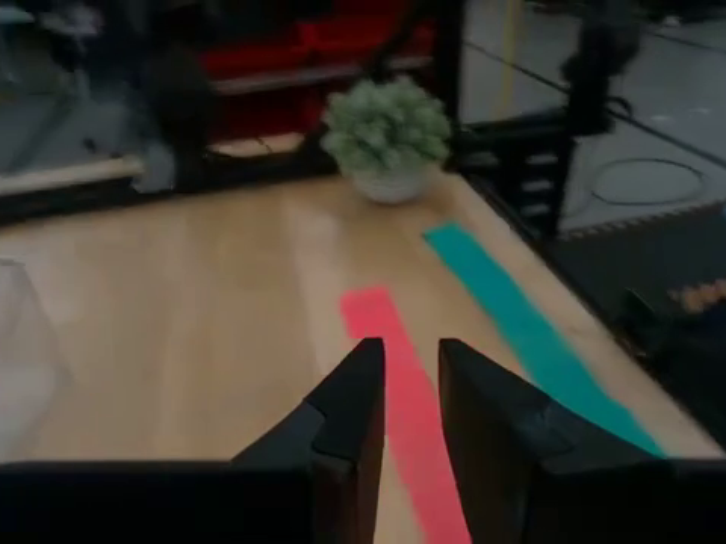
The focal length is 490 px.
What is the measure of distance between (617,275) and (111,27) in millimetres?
450

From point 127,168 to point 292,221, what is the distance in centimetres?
31.0

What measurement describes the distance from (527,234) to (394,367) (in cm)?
24.2

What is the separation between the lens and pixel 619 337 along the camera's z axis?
0.396 m

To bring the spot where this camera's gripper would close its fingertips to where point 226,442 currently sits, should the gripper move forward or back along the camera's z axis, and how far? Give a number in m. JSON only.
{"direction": "forward", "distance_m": 0.240}

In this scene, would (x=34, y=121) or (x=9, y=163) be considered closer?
(x=9, y=163)

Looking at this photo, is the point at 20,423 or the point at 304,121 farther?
the point at 304,121

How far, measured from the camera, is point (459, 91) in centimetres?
65.5

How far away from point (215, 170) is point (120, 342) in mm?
317

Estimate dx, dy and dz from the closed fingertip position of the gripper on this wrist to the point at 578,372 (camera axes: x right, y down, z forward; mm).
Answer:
(155, 58, 265)

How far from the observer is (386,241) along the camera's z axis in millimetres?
551

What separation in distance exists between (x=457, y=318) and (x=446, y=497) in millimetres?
170

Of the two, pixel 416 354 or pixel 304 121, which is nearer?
pixel 416 354

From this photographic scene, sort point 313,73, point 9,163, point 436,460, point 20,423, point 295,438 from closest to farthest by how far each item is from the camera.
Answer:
point 295,438, point 436,460, point 20,423, point 313,73, point 9,163

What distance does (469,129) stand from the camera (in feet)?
2.432

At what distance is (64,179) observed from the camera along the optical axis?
71.9cm

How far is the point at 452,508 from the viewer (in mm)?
299

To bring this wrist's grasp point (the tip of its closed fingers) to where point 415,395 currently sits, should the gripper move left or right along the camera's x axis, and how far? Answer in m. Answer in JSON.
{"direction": "right", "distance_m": 0.029}

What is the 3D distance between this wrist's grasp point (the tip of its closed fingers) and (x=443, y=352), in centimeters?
1.0

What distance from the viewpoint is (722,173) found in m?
2.153

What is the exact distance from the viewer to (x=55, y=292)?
512mm

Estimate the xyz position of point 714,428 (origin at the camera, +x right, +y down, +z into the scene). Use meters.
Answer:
(0.241, 0.107, 0.328)

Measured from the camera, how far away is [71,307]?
1.609 ft

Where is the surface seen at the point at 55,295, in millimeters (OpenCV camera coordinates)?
(-321, 25, 509)

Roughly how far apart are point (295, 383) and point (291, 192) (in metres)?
0.341

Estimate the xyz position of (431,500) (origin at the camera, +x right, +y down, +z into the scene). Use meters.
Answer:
(0.043, 0.143, 0.303)

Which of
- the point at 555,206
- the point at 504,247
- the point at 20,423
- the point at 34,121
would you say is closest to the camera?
the point at 20,423
